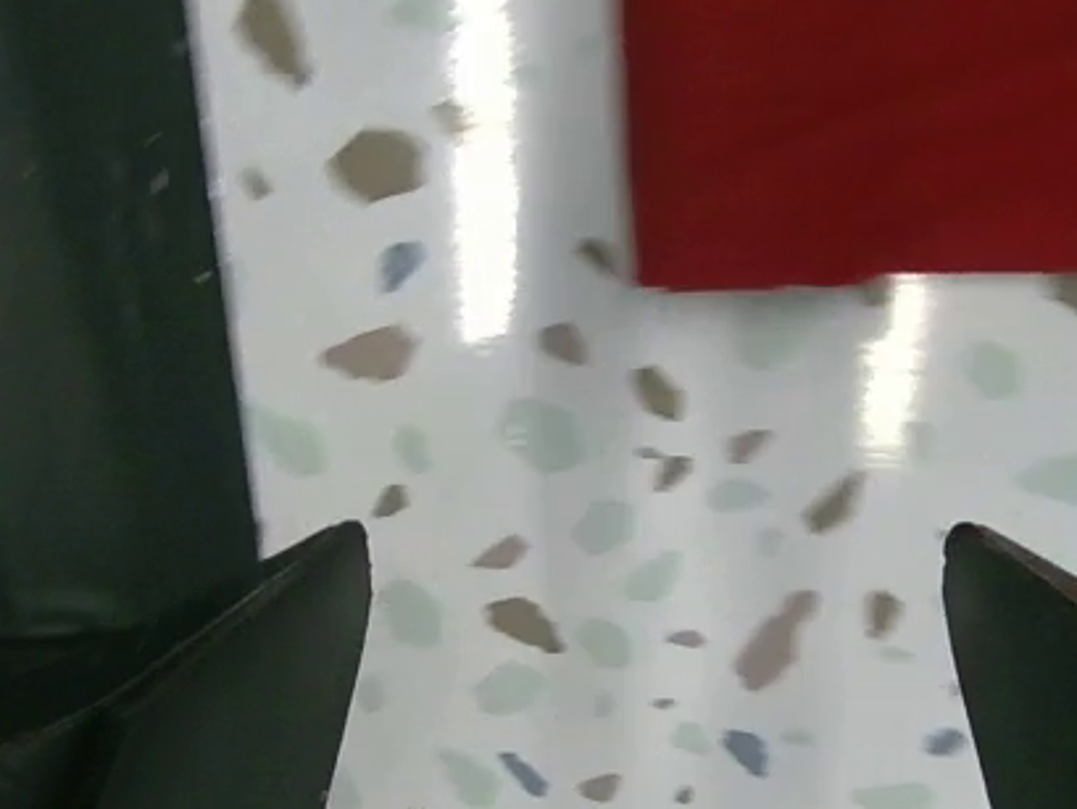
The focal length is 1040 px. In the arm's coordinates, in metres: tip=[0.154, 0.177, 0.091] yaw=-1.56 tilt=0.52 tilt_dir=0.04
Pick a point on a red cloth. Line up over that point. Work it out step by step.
Red cloth: pixel (954, 22)
Where the gripper would land: (663, 381)
Error right in the picture ~ 0.054 m
Error up in the picture ~ 0.072 m
Picture right, in the arm's axes = (cos(yaw), sin(yaw)) = (cos(-1.56), sin(-1.56)) = (0.011, -1.000)
Picture up, in the arm's axes = (-sin(yaw), cos(yaw)) = (1.000, 0.011)
Move = error right * picture right + error up * picture up = 0.054 * (0.011, -1.000) + 0.072 * (1.000, 0.011) = (0.073, -0.053) m
New position = tip + move = (0.154, 0.177) + (0.073, -0.053) = (0.227, 0.124) m
Length of the move = sqrt(0.073**2 + (-0.053)**2) = 0.090 m
Lined up to begin with (within 0.02 m)? 0.090 >= 0.02, so no
